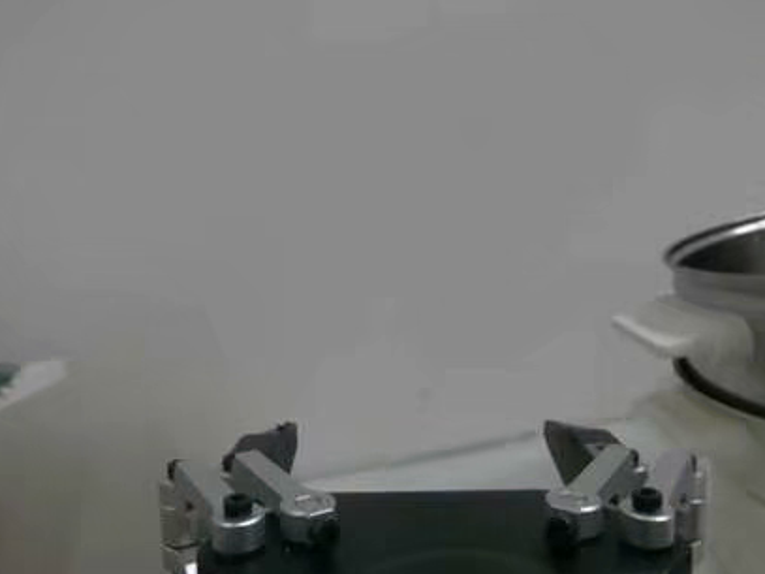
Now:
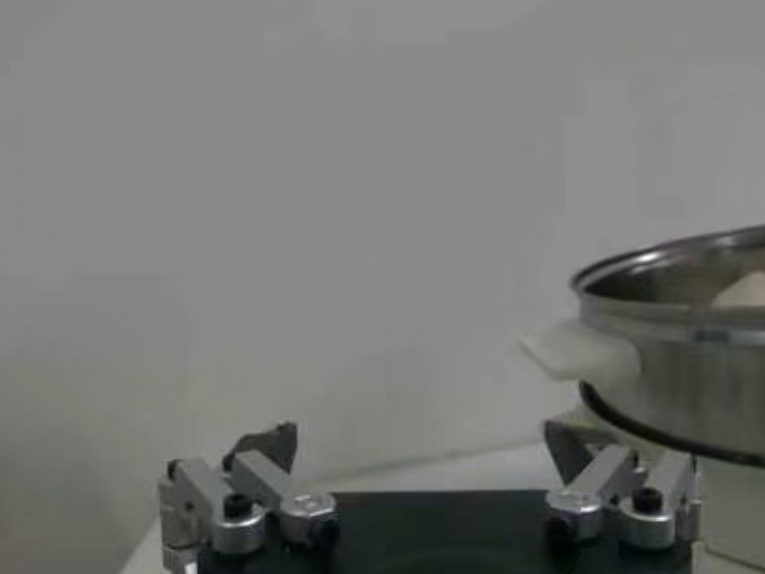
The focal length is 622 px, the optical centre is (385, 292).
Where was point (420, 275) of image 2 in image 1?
[489, 257]
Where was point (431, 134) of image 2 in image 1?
[498, 114]
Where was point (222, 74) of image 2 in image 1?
[288, 64]
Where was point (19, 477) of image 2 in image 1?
[106, 462]
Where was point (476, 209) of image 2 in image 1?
[546, 189]
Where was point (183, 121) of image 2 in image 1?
[251, 113]
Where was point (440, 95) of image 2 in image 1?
[507, 73]
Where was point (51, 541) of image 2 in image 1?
[138, 523]
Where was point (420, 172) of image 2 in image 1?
[487, 153]
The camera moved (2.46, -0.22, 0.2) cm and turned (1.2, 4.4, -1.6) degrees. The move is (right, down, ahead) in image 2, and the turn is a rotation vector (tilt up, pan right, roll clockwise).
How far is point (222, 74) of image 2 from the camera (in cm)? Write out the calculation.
In image 1: (288, 64)
Lens distortion: small
Corrected for the turn = (288, 64) rotated by (-1.2, -4.4, 1.6) degrees = (246, 72)
Shift in x = 246 − 222 = 24 px
Pixels from centre = 246 − 385 = -139 px
Depth = (focal length × move right − pixels from centre × move ahead) / shift = (622 × 2.46 − (-139) × 0.2) / 24 = (1530.12 − (-27.8)) / 24 = 1557.92 / 24 = 64.9 cm
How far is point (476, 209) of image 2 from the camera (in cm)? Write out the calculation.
In image 1: (546, 189)
Lens distortion: small
Corrected for the turn = (546, 189) rotated by (-1.2, -4.4, 1.6) degrees = (498, 208)
Shift in x = 498 − 476 = 22 px
Pixels from centre = 498 − 385 = 113 px
Depth = (focal length × move right − pixels from centre × move ahead) / shift = (622 × 2.46 − 113 × 0.2) / 22 = (1530.12 − 22.6) / 22 = 1507.52 / 22 = 68.5 cm
